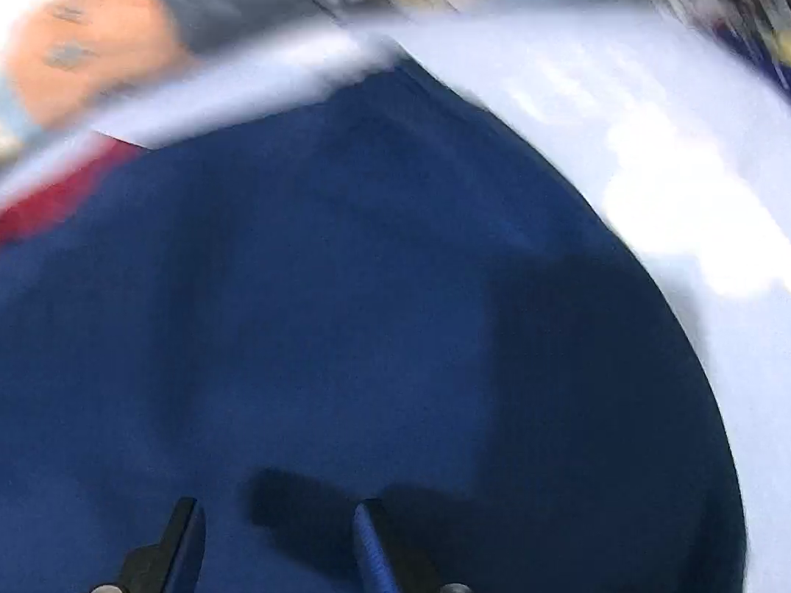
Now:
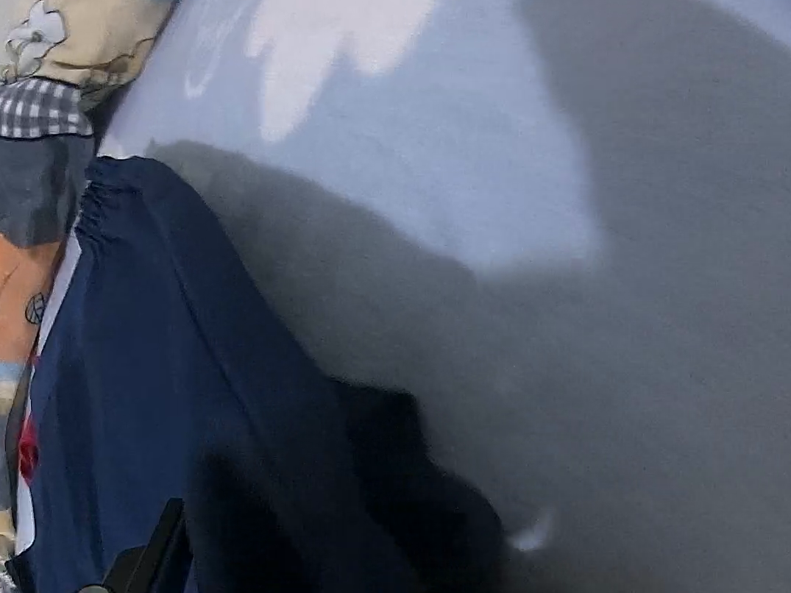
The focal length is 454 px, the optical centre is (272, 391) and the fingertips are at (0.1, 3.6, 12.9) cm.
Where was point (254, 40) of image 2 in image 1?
[610, 142]
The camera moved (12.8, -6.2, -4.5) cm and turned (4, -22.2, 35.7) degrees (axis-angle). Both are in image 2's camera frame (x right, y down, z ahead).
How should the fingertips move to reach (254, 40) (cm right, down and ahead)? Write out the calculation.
Same point in image 1: (610, 142)
Lens distortion: too large to triangulate
Depth by eye ≈ 16.3 cm
Right of the camera ≈ -0.8 cm
Down from the camera ≈ -16.2 cm
Offset = (right, down, depth) - fingertips = (-0.8, -16.2, 16.3) - (0.1, 3.6, 12.9) = (-0.9, -19.8, 3.4) cm
Between the fingers? no
